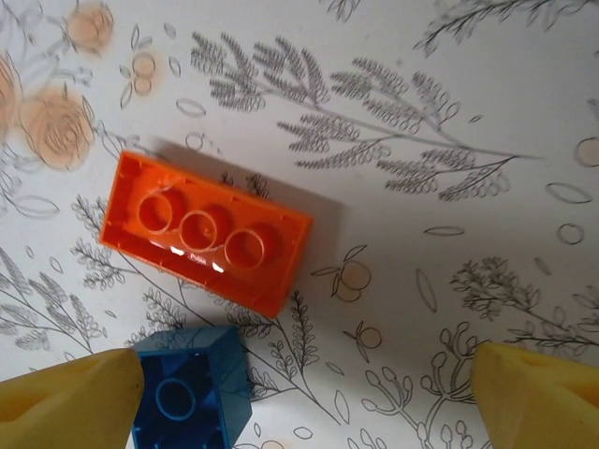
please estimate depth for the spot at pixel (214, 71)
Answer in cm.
11.9
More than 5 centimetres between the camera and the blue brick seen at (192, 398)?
yep
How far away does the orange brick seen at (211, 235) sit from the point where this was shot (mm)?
118
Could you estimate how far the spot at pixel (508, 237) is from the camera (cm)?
10.4
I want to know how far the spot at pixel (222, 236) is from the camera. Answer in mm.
112
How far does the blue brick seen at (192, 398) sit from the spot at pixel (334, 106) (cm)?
9.6
